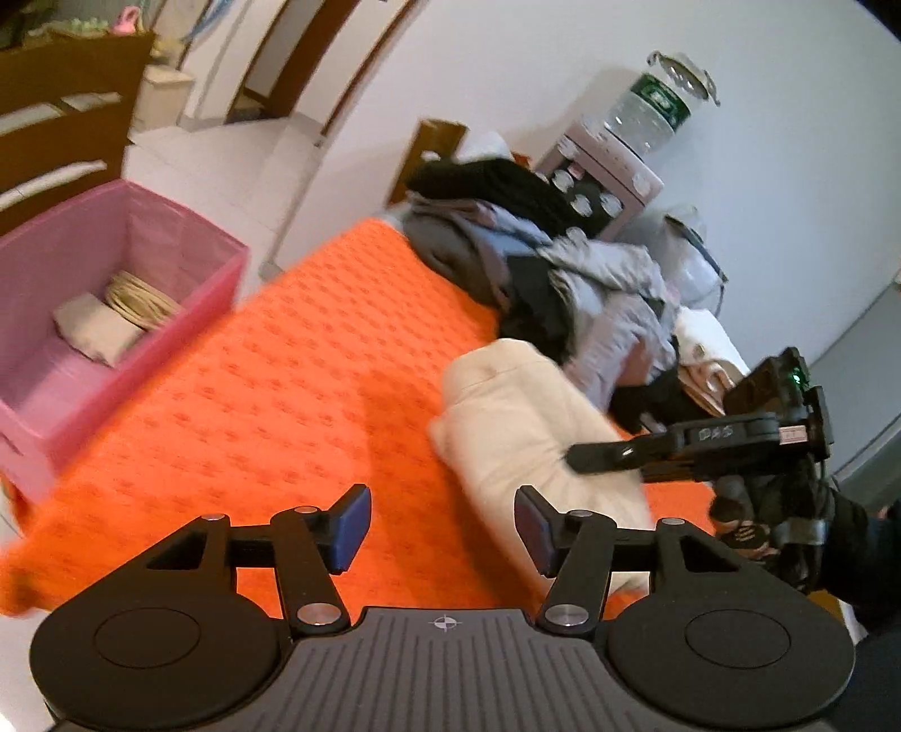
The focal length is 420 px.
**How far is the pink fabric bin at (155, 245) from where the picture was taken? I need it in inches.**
20.6

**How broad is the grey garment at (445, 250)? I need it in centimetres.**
6.1

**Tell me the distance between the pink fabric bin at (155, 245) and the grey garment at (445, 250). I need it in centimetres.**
46.2

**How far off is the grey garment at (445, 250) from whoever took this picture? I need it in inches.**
20.7

